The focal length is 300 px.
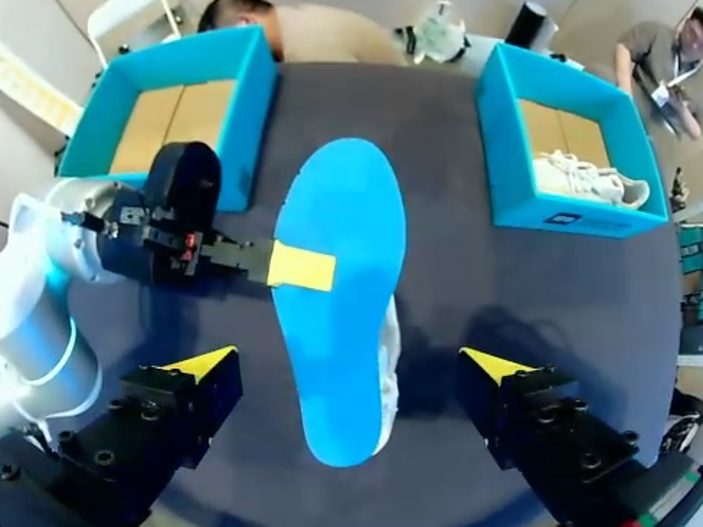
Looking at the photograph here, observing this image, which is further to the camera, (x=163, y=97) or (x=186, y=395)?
(x=163, y=97)

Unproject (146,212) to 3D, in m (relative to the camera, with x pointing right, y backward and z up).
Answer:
(-0.136, -0.166, 0.032)

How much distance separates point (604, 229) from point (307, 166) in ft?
1.809

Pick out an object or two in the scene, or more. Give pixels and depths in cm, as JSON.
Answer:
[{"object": "blue insole", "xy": [342, 280], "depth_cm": 19.4}]

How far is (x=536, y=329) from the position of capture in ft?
1.456

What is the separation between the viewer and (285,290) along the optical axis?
191 millimetres

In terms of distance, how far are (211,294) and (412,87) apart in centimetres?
52.9

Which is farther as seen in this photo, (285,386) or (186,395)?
(285,386)

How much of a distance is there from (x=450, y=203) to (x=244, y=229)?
1.112ft

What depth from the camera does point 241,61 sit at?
454 mm

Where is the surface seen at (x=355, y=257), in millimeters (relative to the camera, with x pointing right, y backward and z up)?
(2, -197, 4)

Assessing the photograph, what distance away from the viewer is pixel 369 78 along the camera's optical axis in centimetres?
51.5

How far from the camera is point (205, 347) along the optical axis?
0.437m

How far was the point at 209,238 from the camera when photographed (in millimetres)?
183

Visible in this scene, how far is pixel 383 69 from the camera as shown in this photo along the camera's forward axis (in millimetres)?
519

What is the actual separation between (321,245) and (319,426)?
0.137 meters

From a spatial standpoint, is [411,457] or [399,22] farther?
[399,22]

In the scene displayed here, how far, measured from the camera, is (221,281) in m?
0.453
